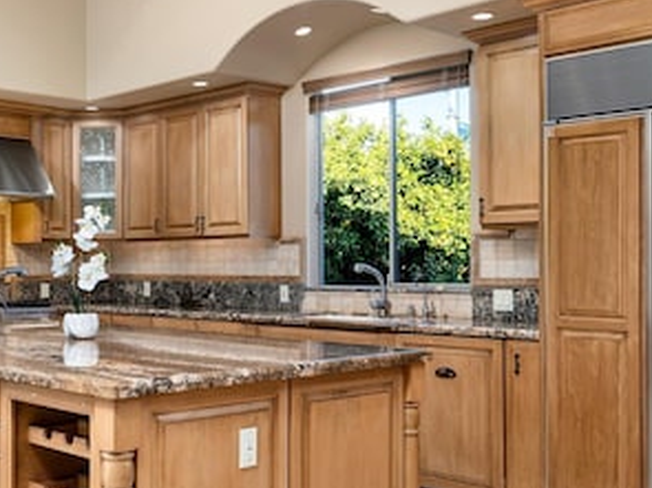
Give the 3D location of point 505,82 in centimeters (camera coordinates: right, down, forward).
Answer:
(89, -81, 467)

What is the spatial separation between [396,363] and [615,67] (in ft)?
5.68

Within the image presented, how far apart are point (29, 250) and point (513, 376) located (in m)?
4.15

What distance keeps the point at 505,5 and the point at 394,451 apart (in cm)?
229

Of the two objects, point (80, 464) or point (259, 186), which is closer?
point (80, 464)

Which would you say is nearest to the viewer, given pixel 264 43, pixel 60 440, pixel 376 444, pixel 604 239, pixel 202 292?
pixel 60 440

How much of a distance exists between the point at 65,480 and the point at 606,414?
7.71 ft

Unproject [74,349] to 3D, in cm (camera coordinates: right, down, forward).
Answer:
(-88, 37, 299)

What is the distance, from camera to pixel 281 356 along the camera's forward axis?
285 centimetres

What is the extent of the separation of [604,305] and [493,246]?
1.14 meters

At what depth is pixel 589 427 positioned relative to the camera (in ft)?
13.1

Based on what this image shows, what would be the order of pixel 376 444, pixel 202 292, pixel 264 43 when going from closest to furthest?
1. pixel 376 444
2. pixel 264 43
3. pixel 202 292

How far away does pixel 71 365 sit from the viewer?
250cm

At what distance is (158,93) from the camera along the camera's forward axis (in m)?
6.27

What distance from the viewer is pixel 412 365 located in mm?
3150

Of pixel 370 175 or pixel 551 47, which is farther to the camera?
pixel 370 175

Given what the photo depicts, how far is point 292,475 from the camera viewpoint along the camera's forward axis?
2702mm

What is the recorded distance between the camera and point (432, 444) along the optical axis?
15.2 ft

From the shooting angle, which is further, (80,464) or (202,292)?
(202,292)

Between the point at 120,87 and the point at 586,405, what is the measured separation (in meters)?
3.87

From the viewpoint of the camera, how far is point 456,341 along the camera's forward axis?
14.9 feet

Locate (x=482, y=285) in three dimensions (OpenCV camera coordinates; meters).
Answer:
(0.86, 0.24, 5.07)

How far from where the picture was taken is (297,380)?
2.74 m
